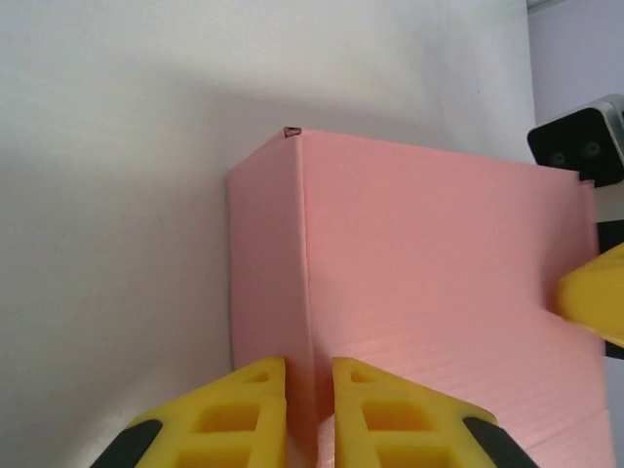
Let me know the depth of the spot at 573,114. 184 millimetres
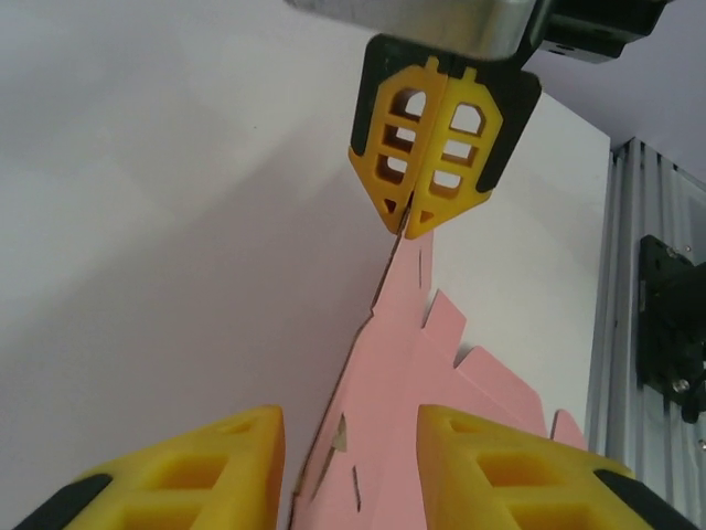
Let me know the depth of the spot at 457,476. 64 millimetres
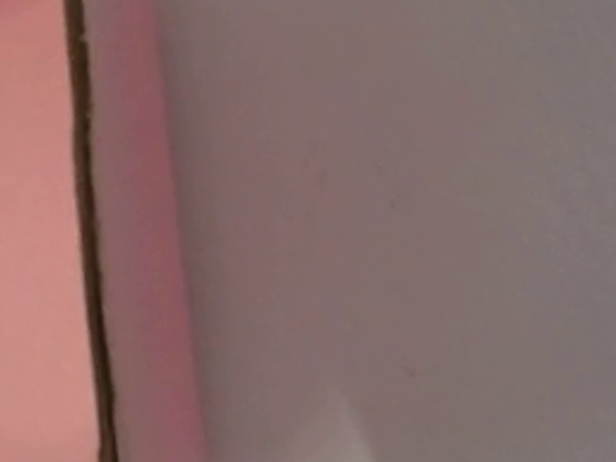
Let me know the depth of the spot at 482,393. 205 millimetres
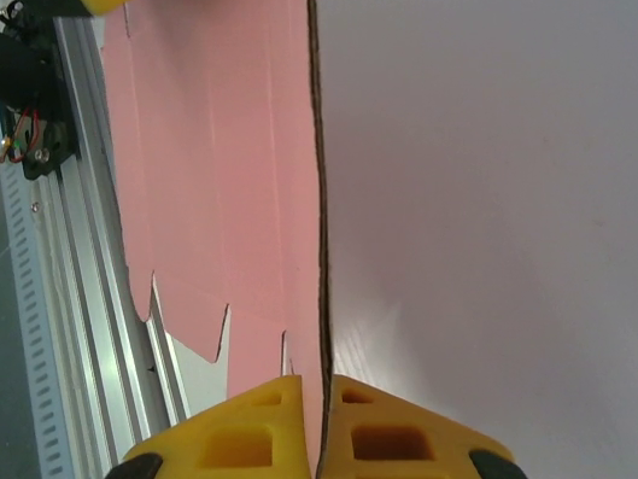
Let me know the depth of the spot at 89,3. 134 millimetres
